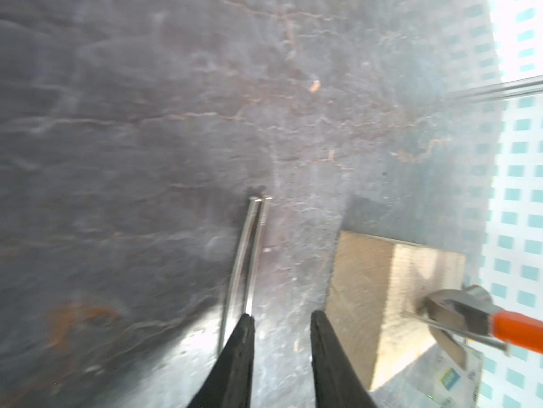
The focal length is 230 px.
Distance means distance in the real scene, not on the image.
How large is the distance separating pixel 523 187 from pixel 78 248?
2.854ft

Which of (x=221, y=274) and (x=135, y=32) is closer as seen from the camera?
(x=135, y=32)

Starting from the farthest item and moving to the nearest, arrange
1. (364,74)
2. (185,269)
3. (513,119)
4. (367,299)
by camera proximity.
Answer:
(513,119), (364,74), (367,299), (185,269)

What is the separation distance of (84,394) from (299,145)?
127 mm

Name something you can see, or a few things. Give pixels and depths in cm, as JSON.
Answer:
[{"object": "thin nail", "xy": [414, 316], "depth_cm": 15.1}, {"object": "wooden block", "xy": [375, 300], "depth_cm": 13.2}]

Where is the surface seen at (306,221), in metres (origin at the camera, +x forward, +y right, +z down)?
(0.136, 0.022, 0.010)

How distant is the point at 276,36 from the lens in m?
0.11

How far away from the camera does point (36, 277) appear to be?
68 mm

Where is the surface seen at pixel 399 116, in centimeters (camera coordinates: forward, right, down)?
(20.0, 11.7, -7.4)

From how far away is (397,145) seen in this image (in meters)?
0.20

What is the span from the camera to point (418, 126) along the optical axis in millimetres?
229

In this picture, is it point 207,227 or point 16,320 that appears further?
point 207,227

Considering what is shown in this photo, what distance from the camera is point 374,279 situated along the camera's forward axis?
0.439 ft

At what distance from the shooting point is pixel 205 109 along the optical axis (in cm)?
9.2

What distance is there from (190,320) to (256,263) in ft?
0.12

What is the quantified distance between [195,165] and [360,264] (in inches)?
4.39

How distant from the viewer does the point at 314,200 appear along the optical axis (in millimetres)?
139

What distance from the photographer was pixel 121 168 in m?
0.08
